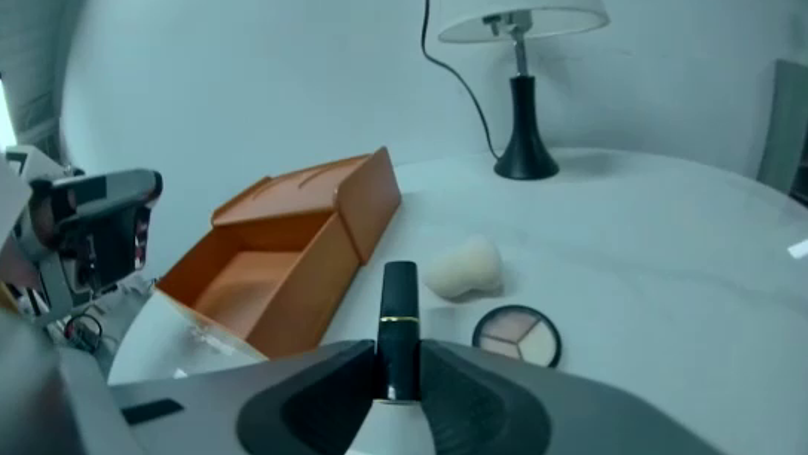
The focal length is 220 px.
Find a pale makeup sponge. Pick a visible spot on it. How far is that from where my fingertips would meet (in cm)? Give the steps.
Where the fingertips would meet: pixel (386, 333), depth ~ 10.7 cm
Pale makeup sponge: pixel (468, 268), depth ~ 14.6 cm
Ahead = object depth - fingertip depth = 14.6 - 10.7 = 3.9 cm
Right of the fingertips ~ 5.3 cm
Down from the fingertips ~ -2.6 cm
Total distance = sqrt(ahead**2 + right**2 + down**2) = sqrt(3.9**2 + 5.3**2 + (-2.6)**2) = 7.1 cm
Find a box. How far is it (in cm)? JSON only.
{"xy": [274, 268], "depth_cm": 24.9}
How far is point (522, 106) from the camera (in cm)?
26.3
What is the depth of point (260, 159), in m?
0.535
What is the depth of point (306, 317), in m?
0.147
